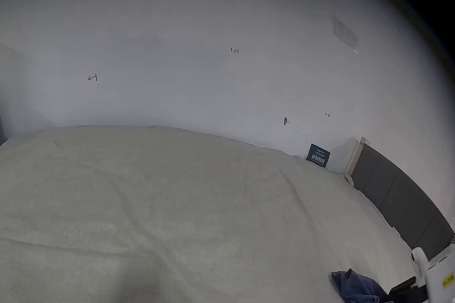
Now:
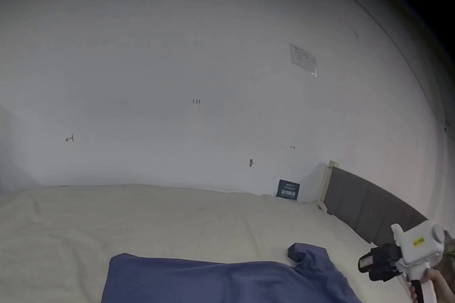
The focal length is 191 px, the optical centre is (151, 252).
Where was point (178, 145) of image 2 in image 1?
[212, 91]
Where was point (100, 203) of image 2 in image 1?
[130, 139]
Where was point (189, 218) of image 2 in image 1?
[230, 163]
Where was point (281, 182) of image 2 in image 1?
[313, 146]
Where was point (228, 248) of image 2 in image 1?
[274, 197]
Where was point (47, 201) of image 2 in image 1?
[69, 138]
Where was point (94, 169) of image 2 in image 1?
[118, 110]
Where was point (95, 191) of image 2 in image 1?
[121, 130]
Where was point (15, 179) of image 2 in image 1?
[29, 122]
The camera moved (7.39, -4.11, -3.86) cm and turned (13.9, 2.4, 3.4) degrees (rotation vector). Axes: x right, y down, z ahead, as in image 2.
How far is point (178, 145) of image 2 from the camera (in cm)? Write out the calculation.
Match in image 1: (212, 91)
Lens distortion: too large to triangulate
Depth ≈ 85.5 cm
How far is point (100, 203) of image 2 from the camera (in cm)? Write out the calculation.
Match in image 1: (130, 139)
Lens distortion: too large to triangulate
Depth ≈ 65.8 cm
